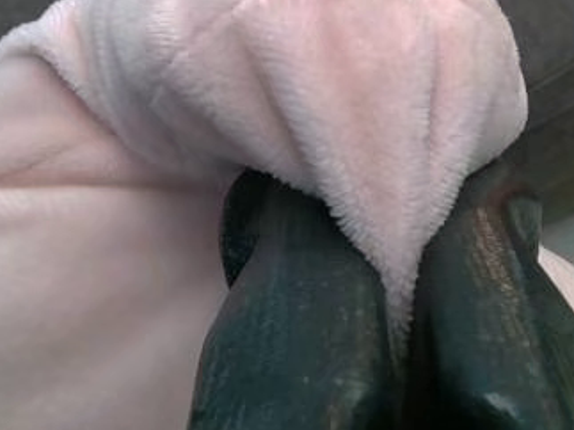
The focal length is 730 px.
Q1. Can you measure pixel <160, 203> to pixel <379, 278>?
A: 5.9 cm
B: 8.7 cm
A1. A

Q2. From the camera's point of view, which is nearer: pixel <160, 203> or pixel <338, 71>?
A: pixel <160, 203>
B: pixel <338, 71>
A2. B

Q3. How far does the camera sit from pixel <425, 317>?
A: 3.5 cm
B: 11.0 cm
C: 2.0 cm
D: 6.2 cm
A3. D

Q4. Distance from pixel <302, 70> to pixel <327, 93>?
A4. 0.3 cm

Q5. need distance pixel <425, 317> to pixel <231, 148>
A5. 2.7 cm

